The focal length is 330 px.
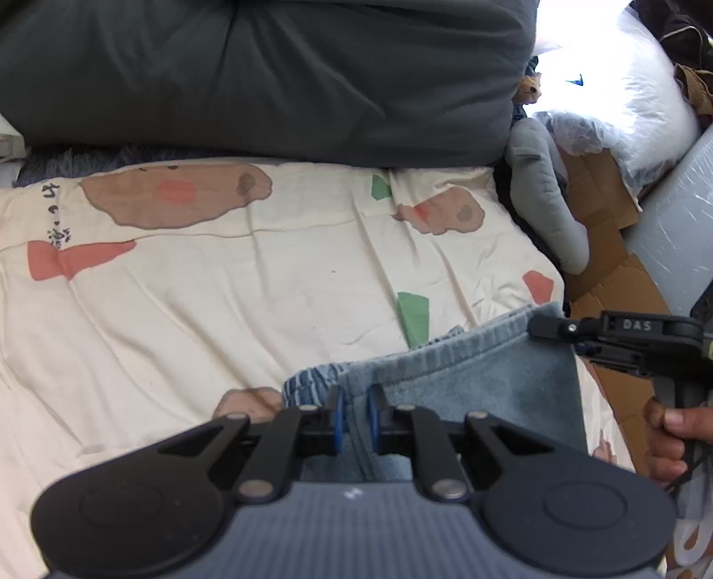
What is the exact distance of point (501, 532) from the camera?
4.5 centimetres

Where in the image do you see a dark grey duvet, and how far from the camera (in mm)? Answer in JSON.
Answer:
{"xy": [268, 76], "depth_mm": 261}

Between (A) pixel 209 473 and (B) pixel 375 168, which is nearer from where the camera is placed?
(A) pixel 209 473

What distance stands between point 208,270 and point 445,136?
355 mm

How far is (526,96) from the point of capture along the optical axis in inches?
17.13

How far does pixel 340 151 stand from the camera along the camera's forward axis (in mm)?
381

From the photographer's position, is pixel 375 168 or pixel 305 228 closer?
pixel 305 228

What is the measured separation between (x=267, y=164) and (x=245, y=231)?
0.387 feet

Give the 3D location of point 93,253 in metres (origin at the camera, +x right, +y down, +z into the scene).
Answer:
(-0.192, -0.048, 0.188)

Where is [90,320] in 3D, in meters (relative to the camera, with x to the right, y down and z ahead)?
(-0.169, 0.001, 0.166)

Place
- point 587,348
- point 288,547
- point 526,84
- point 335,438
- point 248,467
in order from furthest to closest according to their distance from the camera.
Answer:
point 526,84, point 587,348, point 335,438, point 248,467, point 288,547

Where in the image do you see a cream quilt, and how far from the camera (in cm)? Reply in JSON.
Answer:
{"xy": [268, 276], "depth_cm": 26.2}

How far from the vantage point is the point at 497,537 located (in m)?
0.045

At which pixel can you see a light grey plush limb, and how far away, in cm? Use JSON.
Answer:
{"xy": [544, 201], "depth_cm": 46.1}

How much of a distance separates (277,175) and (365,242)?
0.407 ft

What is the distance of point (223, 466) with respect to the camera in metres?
0.071

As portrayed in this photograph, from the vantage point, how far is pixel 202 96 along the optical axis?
0.244m

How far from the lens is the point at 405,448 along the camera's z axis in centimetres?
9.6

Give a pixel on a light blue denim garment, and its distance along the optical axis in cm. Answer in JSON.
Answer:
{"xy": [468, 370], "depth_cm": 20.4}

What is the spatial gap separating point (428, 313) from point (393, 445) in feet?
0.781

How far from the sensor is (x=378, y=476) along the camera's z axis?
145 mm
